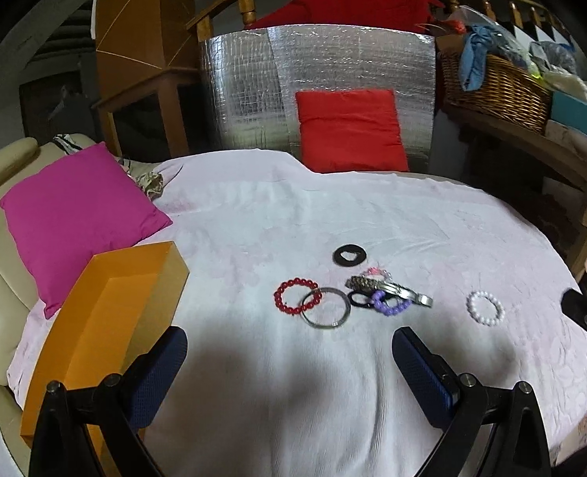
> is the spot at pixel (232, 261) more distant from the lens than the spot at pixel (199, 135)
no
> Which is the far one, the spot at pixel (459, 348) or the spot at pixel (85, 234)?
spot at pixel (85, 234)
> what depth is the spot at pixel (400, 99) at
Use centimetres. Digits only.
84.8
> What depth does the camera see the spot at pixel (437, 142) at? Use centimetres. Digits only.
93.3
